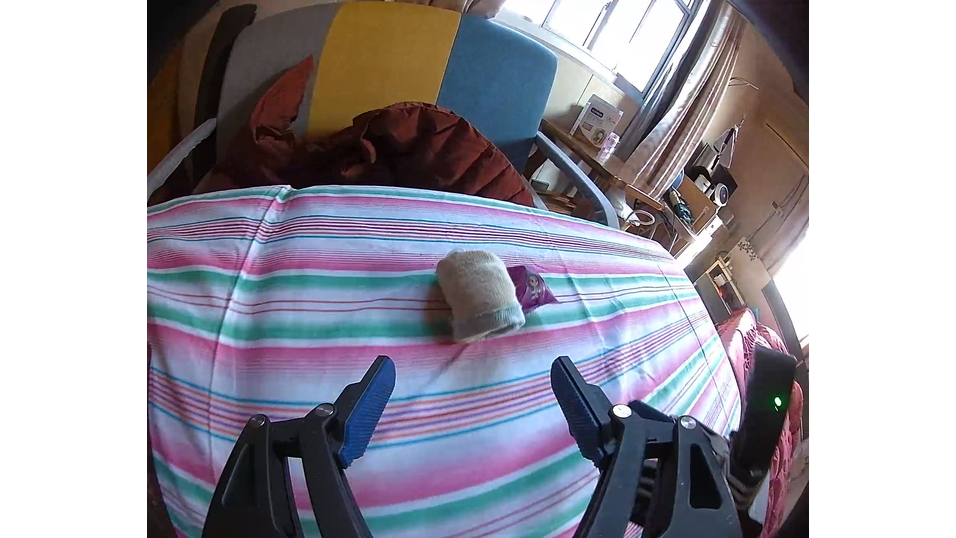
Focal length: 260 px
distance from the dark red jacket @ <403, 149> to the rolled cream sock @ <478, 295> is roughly 0.351 meters
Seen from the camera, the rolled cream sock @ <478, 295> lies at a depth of 0.183 meters.
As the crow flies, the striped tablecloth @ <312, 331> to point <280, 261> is 0.079 meters.
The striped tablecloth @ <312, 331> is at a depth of 0.155 meters.
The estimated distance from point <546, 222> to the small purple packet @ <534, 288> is 0.180 meters.
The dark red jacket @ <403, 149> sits 0.391 meters from the camera.
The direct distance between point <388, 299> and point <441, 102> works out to 0.695 meters.
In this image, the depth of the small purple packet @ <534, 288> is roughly 0.219 meters.
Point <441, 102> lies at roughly 0.603 meters from the camera.
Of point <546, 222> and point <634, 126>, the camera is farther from point <634, 126>.
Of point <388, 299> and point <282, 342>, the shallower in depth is point <282, 342>.
